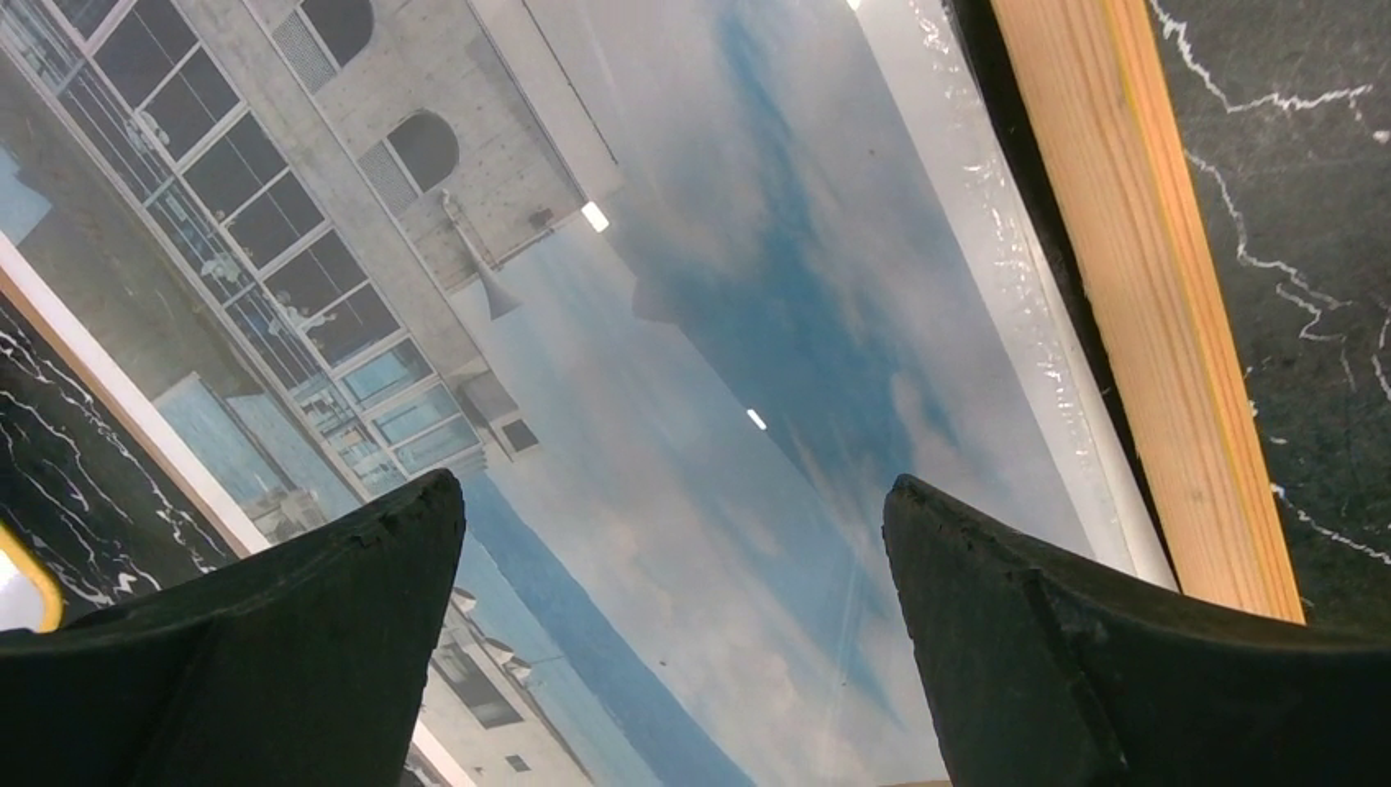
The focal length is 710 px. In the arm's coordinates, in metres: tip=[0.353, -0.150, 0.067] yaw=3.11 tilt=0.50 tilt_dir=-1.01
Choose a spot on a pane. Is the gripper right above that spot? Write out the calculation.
Pane: at (320, 274)
Where the gripper would land: (723, 392)
Error right in the image ≈ -0.124 m
Error up in the image ≈ 0.022 m
Image right, in the arm's axes = (cos(yaw), sin(yaw)) = (cos(3.11), sin(3.11)) = (-1.000, 0.032)
Image up, in the arm's axes = (-sin(yaw), cos(yaw)) = (-0.032, -1.000)
Move = error right × image right + error up × image up = -0.124 × (-1.000, 0.032) + 0.022 × (-0.032, -1.000) = (0.123, -0.026) m
New position = tip + move = (0.353, -0.150) + (0.123, -0.026) = (0.476, -0.176) m
Distance to move = √(0.123² + (-0.026)²) = 0.126 m
Lined up (within 0.02 m)? 0.126 ≥ 0.02, so no
